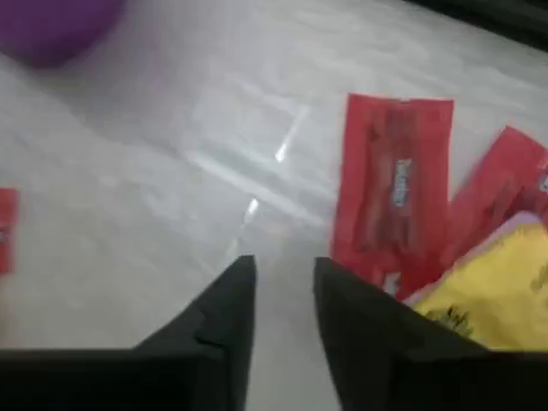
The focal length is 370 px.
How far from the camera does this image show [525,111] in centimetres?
19.2

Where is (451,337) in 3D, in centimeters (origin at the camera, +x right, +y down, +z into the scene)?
(3.0, 2.3, 6.5)

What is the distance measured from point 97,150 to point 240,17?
0.377ft

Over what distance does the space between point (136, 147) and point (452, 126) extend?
17.3 centimetres

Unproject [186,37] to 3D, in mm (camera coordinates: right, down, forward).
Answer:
(-52, -100, 218)

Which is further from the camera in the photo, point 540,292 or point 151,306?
point 151,306

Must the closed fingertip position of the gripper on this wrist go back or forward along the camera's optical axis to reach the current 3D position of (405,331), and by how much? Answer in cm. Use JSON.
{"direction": "back", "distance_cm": 4.4}

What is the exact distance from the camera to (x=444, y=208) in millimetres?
188

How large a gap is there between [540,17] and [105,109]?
9.22 inches

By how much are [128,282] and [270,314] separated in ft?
0.267

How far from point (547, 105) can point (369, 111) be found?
8.5 cm

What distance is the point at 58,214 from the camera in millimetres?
213

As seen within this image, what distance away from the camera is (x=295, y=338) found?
0.624 feet

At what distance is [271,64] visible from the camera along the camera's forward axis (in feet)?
0.690

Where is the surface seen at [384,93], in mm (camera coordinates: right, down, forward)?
(58, -60, 201)

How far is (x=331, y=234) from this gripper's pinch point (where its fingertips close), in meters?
0.089

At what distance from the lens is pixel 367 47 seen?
0.205 metres

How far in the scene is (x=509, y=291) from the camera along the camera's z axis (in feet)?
0.562

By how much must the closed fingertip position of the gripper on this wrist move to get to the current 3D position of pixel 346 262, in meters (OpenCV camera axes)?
(0.033, 0.009, 0.082)

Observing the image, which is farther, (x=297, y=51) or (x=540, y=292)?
(x=297, y=51)

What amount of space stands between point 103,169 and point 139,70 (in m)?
0.064

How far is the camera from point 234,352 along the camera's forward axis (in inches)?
2.43

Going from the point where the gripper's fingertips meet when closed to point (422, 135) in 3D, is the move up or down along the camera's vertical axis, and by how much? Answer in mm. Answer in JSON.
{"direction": "up", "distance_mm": 55}

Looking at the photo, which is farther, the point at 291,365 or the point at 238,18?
the point at 238,18

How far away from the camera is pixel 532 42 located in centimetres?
19.5
